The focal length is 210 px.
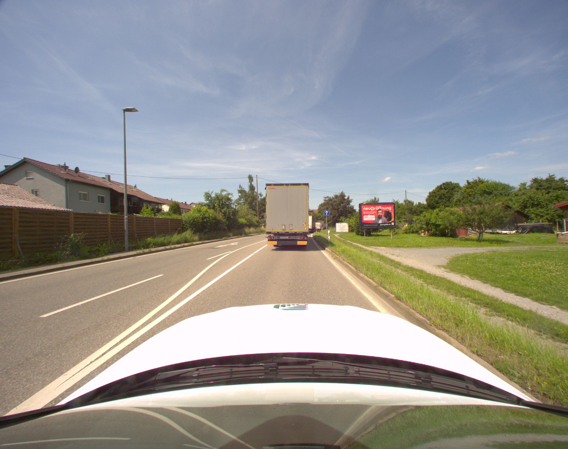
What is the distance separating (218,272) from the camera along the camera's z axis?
6.97 m

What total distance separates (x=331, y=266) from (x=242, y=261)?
374 centimetres

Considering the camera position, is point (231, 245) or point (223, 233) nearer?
point (231, 245)

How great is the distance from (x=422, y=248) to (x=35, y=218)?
2188 centimetres

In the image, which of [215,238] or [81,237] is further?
[215,238]

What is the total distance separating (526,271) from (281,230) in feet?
33.5

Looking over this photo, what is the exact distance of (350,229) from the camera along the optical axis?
4048cm

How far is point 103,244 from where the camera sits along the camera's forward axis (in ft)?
35.6

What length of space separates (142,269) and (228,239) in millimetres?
15142

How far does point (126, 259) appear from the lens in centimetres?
962

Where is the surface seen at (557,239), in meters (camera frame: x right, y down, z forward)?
(24.95, 1.48, 19.69)

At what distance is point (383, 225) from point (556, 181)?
2035 inches

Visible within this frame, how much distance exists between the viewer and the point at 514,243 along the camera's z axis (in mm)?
18440

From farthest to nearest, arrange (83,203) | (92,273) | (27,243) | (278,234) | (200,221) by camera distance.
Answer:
(83,203) > (200,221) > (278,234) > (27,243) > (92,273)

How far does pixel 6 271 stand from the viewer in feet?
22.7

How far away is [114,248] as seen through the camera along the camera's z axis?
1140 cm

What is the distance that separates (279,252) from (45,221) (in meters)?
10.0

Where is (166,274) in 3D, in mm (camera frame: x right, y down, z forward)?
(-3857, 1599, 6769)

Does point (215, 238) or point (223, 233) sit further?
point (223, 233)

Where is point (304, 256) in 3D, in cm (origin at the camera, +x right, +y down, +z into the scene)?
(84, 161, 1054)

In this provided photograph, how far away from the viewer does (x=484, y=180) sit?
47.0 m

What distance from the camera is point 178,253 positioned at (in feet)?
38.7

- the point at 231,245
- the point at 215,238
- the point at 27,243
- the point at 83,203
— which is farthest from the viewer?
the point at 83,203
